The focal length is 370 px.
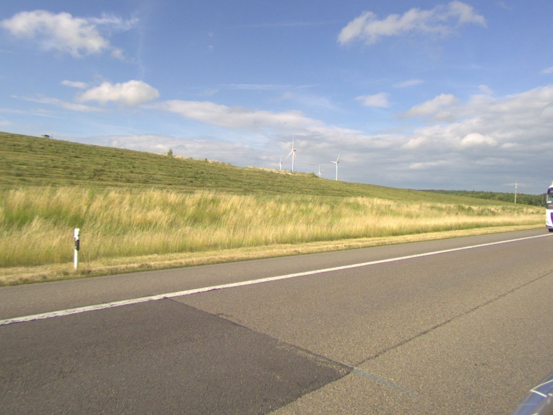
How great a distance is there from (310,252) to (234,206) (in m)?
16.7

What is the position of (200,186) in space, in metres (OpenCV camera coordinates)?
(-8.88, -2.36, 42.47)

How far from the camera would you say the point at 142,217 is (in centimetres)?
1963

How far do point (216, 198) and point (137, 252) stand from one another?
748 inches

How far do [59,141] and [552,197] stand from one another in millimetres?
70739

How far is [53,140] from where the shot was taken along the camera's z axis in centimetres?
6343

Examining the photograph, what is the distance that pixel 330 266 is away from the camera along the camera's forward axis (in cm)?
1011

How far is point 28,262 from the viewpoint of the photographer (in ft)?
32.3

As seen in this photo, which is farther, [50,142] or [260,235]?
[50,142]

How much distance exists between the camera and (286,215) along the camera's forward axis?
3024cm

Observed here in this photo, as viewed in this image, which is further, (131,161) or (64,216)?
(131,161)

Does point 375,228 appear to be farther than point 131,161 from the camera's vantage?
No

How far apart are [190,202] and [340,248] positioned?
14.0 metres

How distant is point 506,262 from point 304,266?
5943 millimetres

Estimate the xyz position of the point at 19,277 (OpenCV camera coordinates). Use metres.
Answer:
(-5.35, 1.41, 7.29)

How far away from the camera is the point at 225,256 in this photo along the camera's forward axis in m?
11.4

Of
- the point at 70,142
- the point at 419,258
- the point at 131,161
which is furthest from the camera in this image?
the point at 70,142

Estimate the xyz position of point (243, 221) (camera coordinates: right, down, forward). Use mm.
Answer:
(-1939, 789, 21235)

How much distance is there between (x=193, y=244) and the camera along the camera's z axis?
14.1 metres

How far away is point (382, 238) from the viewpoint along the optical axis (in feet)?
65.9

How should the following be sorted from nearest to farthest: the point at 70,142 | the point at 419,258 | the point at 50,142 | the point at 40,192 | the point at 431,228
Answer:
the point at 419,258 < the point at 40,192 < the point at 431,228 < the point at 50,142 < the point at 70,142

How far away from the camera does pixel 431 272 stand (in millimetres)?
9256

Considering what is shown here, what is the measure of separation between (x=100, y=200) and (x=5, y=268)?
11959 millimetres
